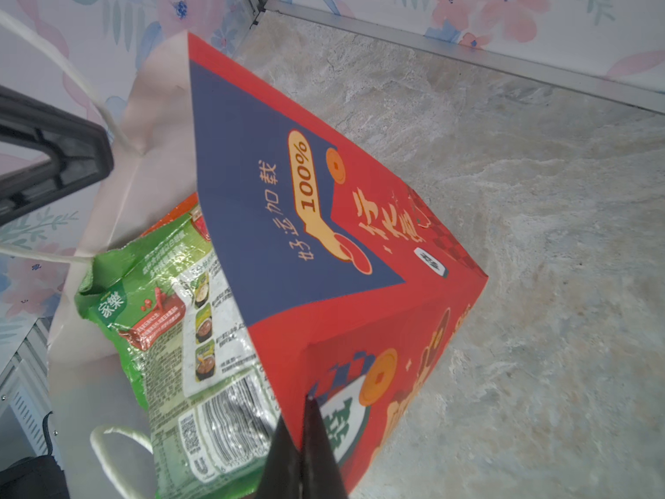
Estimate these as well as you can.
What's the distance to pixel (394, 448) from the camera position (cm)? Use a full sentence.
Measured from the camera, pixel (394, 448) is 34.3 cm away.

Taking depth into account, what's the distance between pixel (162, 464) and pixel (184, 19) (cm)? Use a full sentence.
Measured point to point, pixel (162, 464) and pixel (184, 19) are 63.3 cm apart.

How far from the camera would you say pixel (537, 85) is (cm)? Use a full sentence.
Pixel (537, 85) sits 40.3 cm from the camera.

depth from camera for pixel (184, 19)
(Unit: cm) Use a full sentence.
The scene depth at pixel (184, 19) is 49.6 cm.

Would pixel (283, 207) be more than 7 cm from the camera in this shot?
Yes.

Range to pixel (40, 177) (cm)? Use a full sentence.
The image puts pixel (40, 177) at a depth of 8.5 cm.

